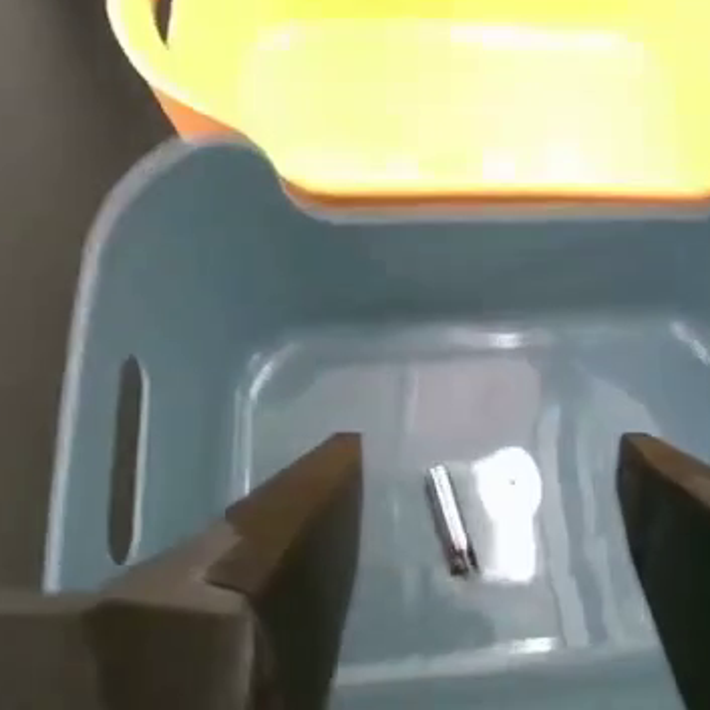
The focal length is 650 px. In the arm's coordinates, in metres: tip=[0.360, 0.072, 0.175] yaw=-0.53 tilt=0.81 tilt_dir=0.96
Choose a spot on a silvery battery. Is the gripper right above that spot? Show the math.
Silvery battery: at (449, 519)
Spot straight below the gripper: (411, 581)
Error right in the picture ~ 0.015 m
Error up in the picture ~ 0.024 m
Picture right, in the arm's axes = (cos(yaw), sin(yaw)) = (cos(-0.53), sin(-0.53)) = (0.863, -0.506)
Picture up, in the arm's axes = (-sin(yaw), cos(yaw)) = (0.506, 0.863)
Move = error right * picture right + error up * picture up = 0.015 * (0.863, -0.506) + 0.024 * (0.506, 0.863) = (0.025, 0.013) m
Goal = tip + move = (0.360, 0.072) + (0.025, 0.013) = (0.385, 0.085) m
Length of the move = sqrt(0.025**2 + 0.013**2) = 0.028 m
Lined up (within 0.02 m)? 0.028 >= 0.02, so no
